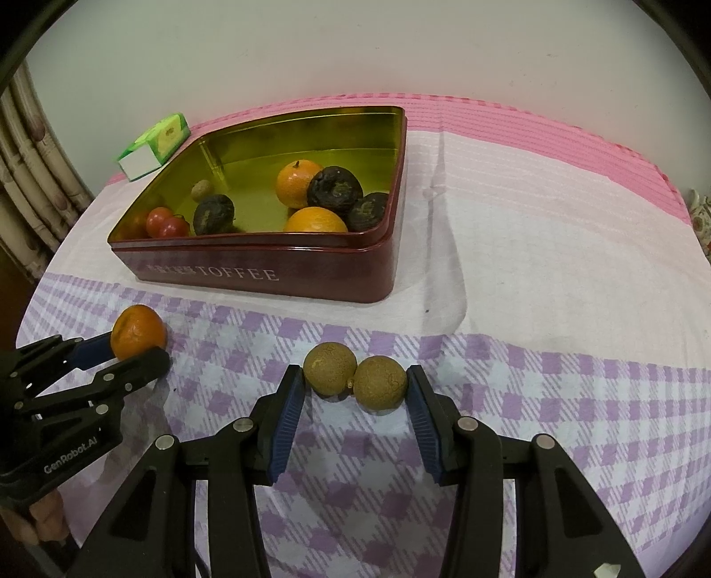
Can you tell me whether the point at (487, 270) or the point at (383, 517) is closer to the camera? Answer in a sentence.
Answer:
The point at (383, 517) is closest.
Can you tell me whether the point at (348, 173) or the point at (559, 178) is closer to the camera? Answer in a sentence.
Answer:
The point at (348, 173) is closest.
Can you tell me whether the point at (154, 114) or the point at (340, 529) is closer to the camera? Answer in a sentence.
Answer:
The point at (340, 529) is closest.
